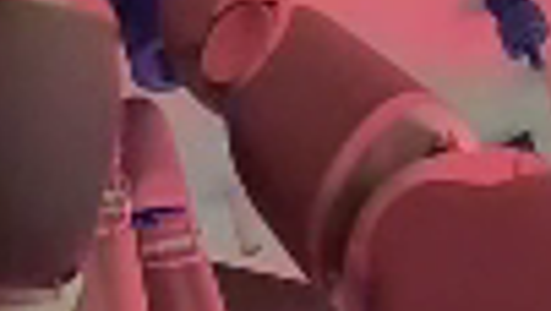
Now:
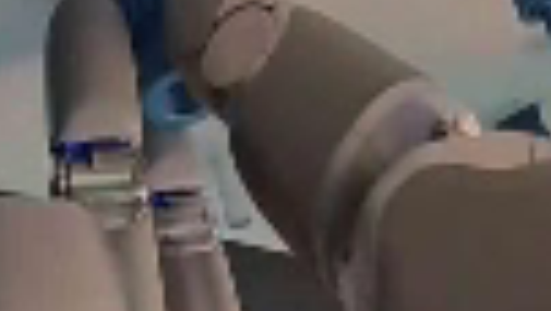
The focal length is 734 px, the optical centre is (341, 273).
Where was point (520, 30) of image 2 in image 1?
[507, 63]
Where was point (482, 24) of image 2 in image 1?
[472, 60]
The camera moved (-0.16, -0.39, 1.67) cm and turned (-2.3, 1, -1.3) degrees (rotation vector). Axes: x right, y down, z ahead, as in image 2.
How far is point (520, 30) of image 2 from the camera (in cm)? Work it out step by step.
In image 1: (507, 63)
Lens distortion: too large to triangulate
Depth ≈ 21.1 cm
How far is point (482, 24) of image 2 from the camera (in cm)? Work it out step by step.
In image 1: (472, 60)
Lens distortion: too large to triangulate
Depth ≈ 20.1 cm
